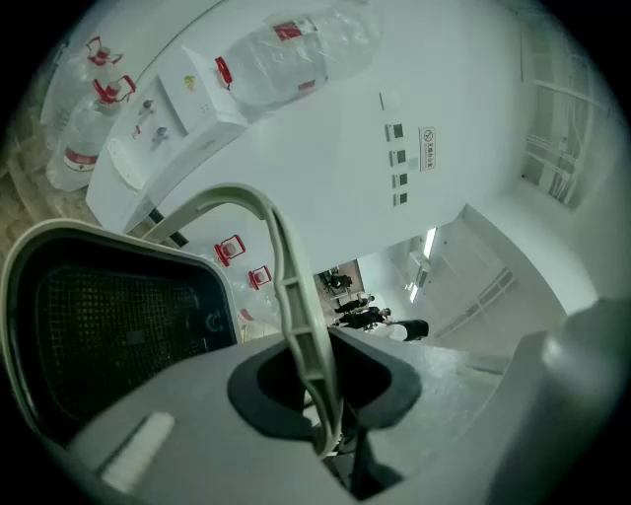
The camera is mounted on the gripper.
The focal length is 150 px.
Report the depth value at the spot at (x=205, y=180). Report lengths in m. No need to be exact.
0.56

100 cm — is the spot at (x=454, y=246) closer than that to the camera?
no

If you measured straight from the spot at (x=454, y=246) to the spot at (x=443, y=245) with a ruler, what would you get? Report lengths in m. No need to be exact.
0.30

